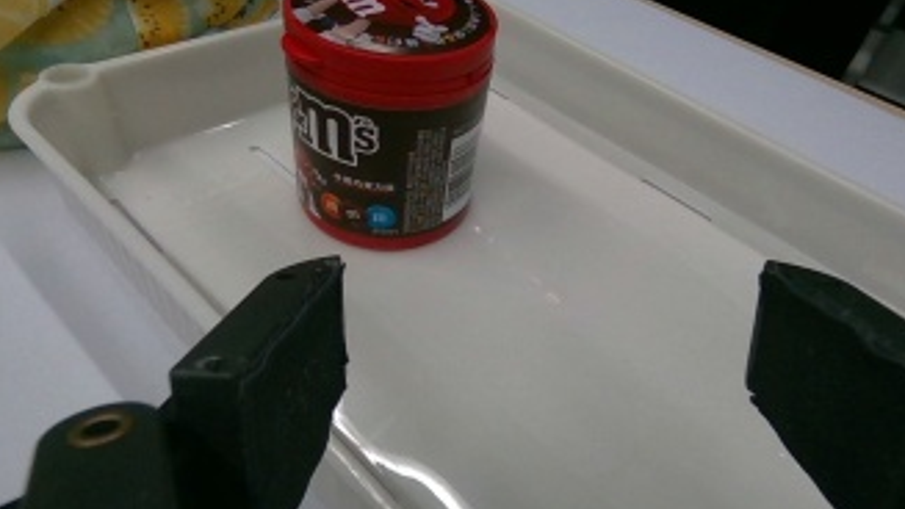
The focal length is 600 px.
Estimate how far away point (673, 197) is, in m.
0.266
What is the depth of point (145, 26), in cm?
22.5
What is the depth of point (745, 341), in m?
0.209
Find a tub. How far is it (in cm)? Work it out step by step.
Location: (386, 106)
Edge pixels: (291, 107), (482, 107)
Size in the image = 482 - 291 = 191 px
Actual size ≈ 5.9 cm
Distance = focal length × actual size / size in the image = 600 × 5.9 / 191 = 18.5 cm
